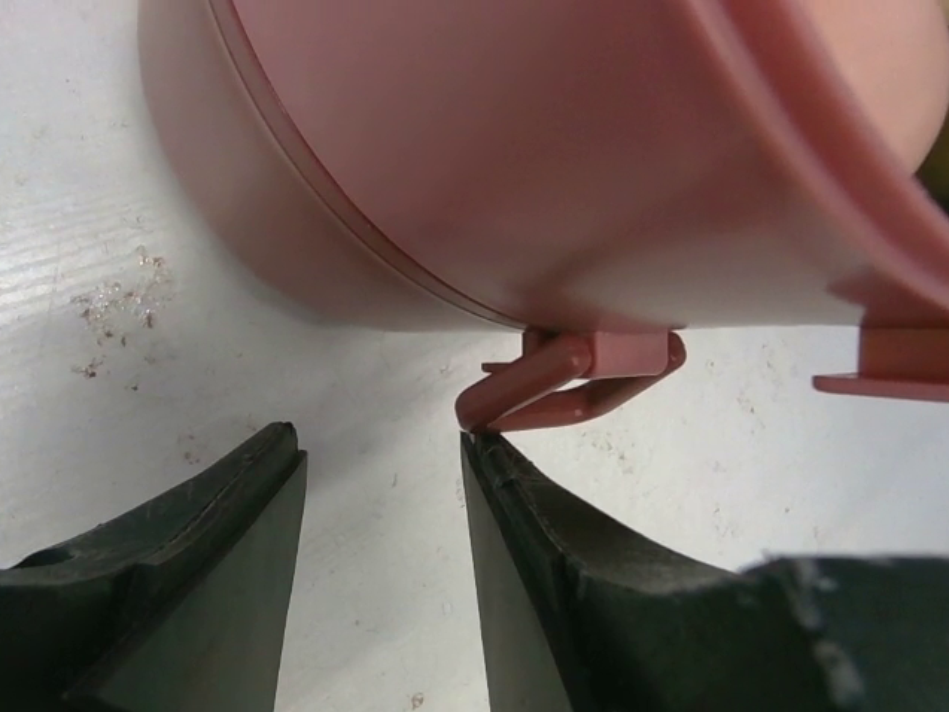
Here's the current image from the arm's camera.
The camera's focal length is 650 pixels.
Q1. Is the round maroon steel-lined lunch-box tier at (596, 175) on the gripper's right or left side?
A1. right

Q2. The round maroon steel-lined lunch-box tier at (596, 175) is how far from the camera?
A2. 6.4 centimeters

